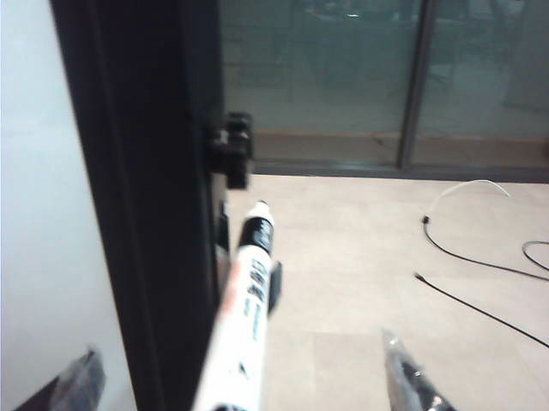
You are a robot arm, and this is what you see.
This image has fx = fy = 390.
Which is nearer the gripper, the black clamp at <233, 150> or the pen at <244, 318>? the pen
